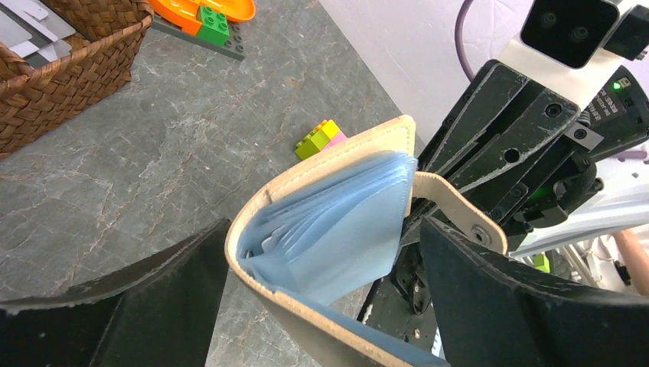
**To set a cup down right next to the small coloured brick block at x=213, y=32, which side of the image should it go on, left or right?**
left

**Should a rope on the basket at x=48, y=93 be pulled leftwards to centre it in the frame?**
no

**If you were aiming the camera, would you swing it right or left to put the small coloured brick block at x=213, y=32 dead centre?**
left

